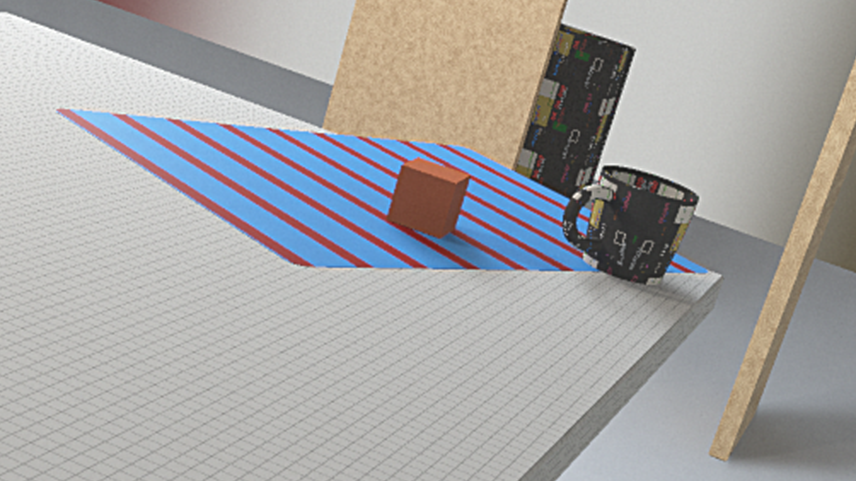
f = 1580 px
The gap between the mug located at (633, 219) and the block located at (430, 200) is 3 in.
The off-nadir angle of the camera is 76°.
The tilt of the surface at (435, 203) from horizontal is 90°.
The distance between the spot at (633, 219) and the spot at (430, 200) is 5 in.
